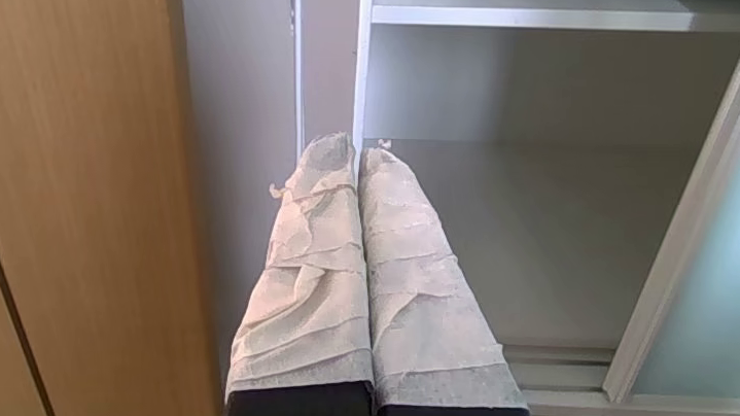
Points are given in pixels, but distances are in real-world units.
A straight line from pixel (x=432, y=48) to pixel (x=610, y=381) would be 57 centimetres long.
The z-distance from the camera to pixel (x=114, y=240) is 45 centimetres.
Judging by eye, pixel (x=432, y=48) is 112 centimetres from the camera.
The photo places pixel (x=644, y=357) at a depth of 81 centimetres.
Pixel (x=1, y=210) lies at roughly 42 centimetres from the camera.
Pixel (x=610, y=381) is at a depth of 86 centimetres.
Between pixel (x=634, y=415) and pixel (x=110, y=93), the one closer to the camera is pixel (x=110, y=93).
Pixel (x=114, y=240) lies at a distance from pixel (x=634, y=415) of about 69 centimetres.
